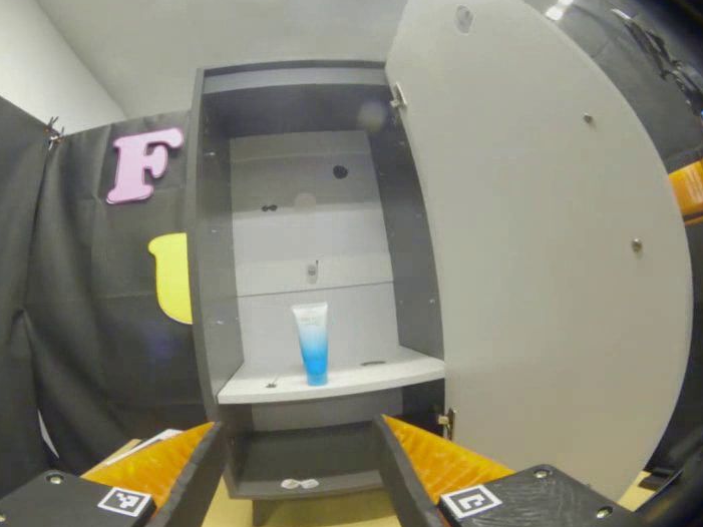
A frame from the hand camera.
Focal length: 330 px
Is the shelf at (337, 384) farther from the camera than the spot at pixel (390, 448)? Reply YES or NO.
YES
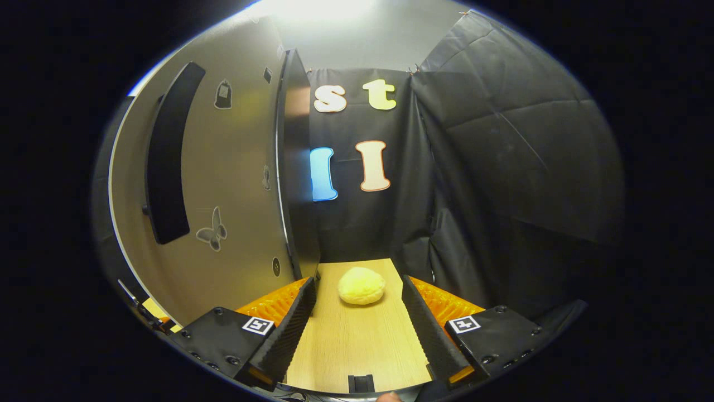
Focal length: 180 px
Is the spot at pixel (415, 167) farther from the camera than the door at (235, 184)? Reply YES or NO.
YES
